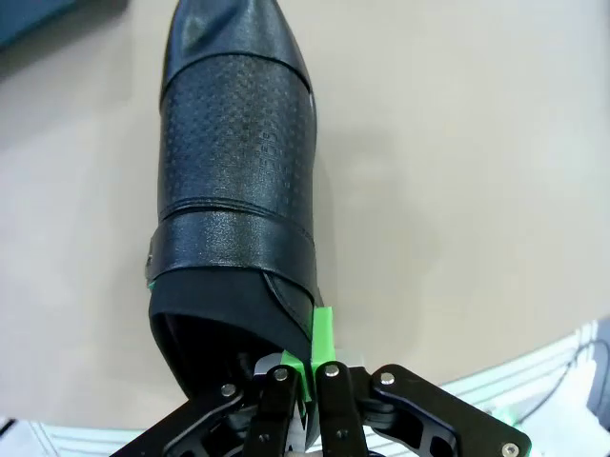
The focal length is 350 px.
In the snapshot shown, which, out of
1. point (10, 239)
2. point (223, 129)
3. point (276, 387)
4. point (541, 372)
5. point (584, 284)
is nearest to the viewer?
point (276, 387)

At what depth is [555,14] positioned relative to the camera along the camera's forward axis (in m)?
0.219

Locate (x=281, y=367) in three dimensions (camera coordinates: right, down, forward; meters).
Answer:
(-0.009, 0.048, 0.118)

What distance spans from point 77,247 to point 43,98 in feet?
0.433

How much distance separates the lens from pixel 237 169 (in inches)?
5.24

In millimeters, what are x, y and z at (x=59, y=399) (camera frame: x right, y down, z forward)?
(-256, 171, 263)

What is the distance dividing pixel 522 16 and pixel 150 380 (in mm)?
462

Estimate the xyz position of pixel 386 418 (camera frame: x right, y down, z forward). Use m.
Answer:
(0.027, 0.062, 0.104)

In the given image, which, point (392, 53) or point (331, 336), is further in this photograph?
point (392, 53)

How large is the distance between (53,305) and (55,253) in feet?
0.161

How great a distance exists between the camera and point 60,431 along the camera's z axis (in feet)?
1.396

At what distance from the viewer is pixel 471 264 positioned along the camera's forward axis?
0.850 ft

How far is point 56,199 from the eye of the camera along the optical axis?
9.08 inches

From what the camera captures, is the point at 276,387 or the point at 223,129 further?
the point at 223,129

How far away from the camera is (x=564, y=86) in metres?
0.234

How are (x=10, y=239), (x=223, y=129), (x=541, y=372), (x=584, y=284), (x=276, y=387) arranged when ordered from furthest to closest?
(x=541, y=372) → (x=584, y=284) → (x=10, y=239) → (x=223, y=129) → (x=276, y=387)

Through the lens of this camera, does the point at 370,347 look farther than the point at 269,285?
Yes

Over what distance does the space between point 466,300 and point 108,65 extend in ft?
1.133

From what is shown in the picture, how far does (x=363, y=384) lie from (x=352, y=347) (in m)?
0.160

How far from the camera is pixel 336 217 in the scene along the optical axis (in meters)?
0.246

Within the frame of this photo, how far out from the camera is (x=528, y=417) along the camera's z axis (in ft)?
1.407

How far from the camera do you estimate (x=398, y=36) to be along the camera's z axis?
222mm

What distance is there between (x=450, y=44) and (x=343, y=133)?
4.56 inches
